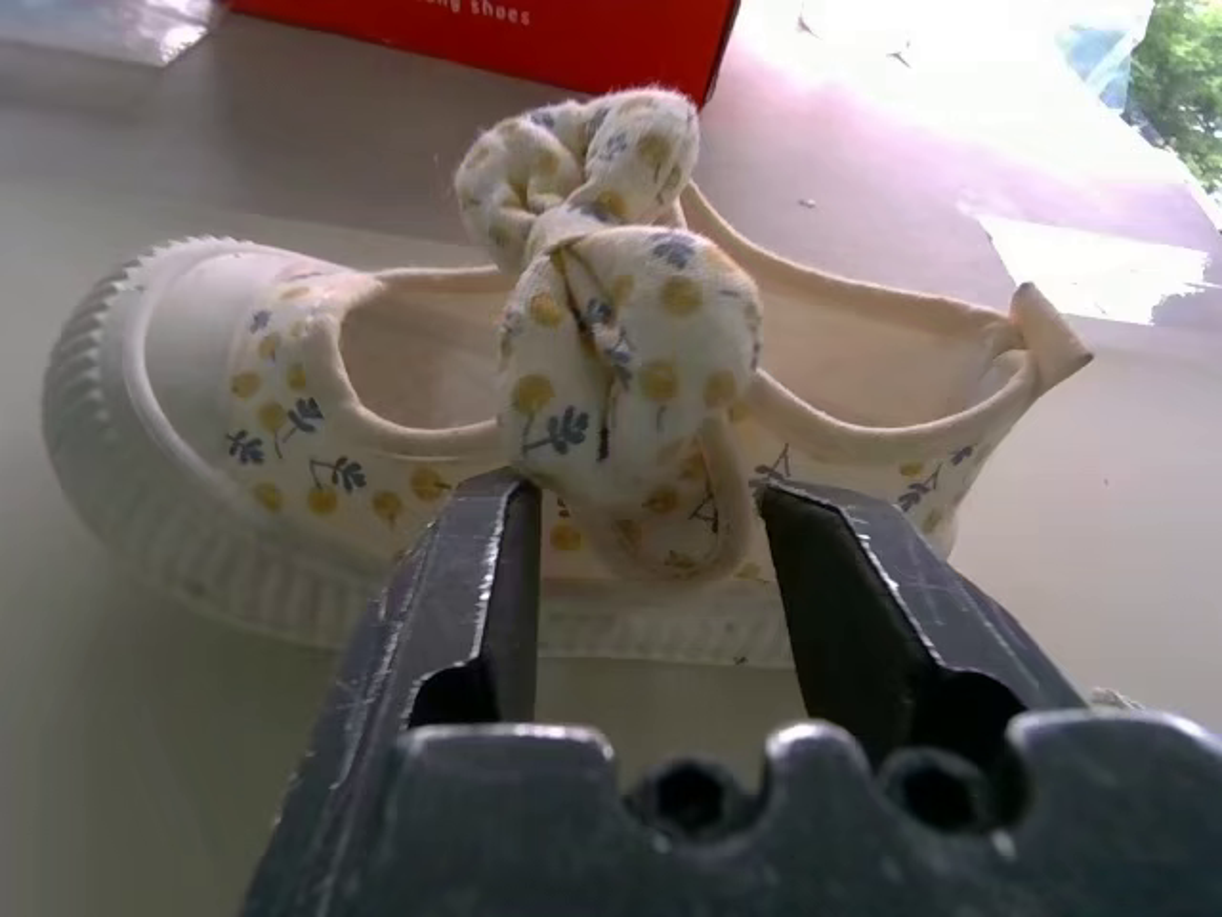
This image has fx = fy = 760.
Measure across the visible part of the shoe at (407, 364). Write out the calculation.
Physical span ≈ 18.6 cm
Edges: (56, 348), (1044, 393)
Span in the image = √((1044 - 56)² + (393 - 348)²) = 989 px
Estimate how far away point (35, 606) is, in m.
0.137
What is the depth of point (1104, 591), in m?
0.186
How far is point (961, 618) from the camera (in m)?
0.068
